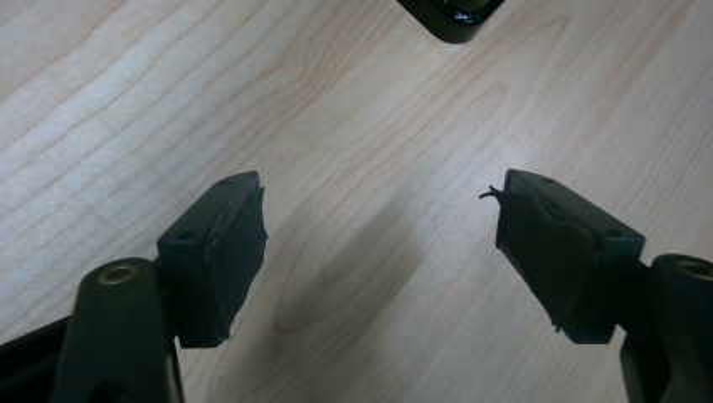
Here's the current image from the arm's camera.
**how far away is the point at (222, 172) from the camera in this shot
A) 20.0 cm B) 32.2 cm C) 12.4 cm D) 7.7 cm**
C) 12.4 cm

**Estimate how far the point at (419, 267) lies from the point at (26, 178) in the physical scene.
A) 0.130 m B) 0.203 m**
A) 0.130 m

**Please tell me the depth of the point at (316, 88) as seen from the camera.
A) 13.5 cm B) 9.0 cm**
A) 13.5 cm

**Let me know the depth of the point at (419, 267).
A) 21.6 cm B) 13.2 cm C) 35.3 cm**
B) 13.2 cm

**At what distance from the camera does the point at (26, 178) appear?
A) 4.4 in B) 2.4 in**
A) 4.4 in

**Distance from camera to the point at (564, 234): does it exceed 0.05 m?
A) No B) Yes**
B) Yes

